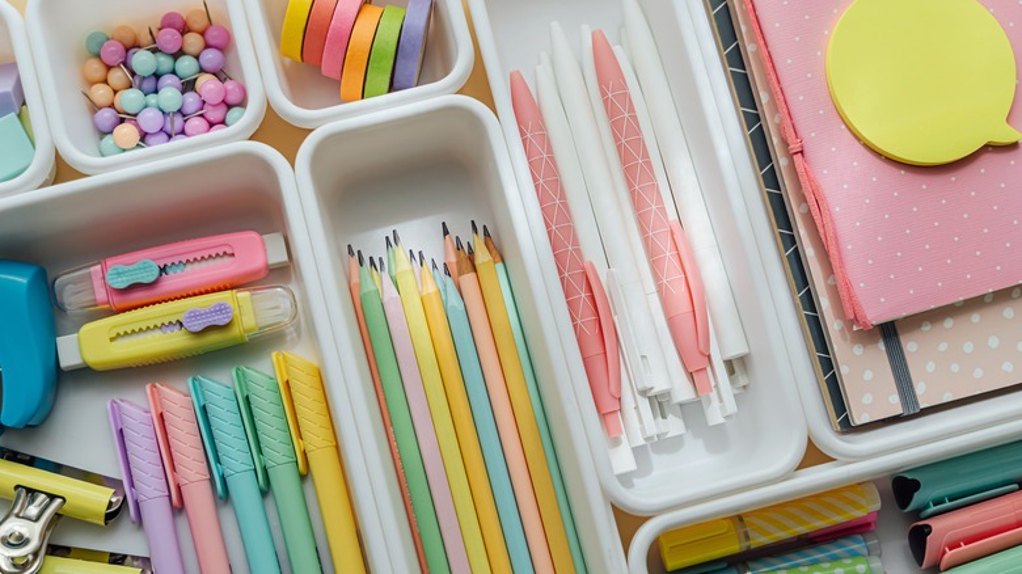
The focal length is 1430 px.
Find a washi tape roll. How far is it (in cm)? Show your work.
Pixel: (384, 53)
Endpoints: (372, 96), (395, 7)
Apparent span = √((395 - 372)² + (96 - 7)²) = 92 px
True span ≈ 3.3 cm
Depth = focal length × true span / apparent span = 1430 × 3.3 / 92 = 51.3 cm
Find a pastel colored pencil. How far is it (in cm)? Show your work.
Pixel: (523, 409)
Endpoints: (476, 233), (567, 572)
Apparent span = √((567 - 476)² + (572 - 233)²) = 351 px
True span ≈ 12.5 cm
Depth = focal length × true span / apparent span = 1430 × 12.5 / 351 = 50.9 cm
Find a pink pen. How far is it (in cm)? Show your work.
Pixel: (571, 262)
Endpoints: (516, 71), (619, 435)
Apparent span = √((619 - 516)² + (435 - 71)²) = 378 px
True span ≈ 13.2 cm
Depth = focal length × true span / apparent span = 1430 × 13.2 / 378 = 49.9 cm
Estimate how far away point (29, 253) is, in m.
0.513
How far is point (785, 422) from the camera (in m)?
0.484
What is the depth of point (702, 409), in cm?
51.2
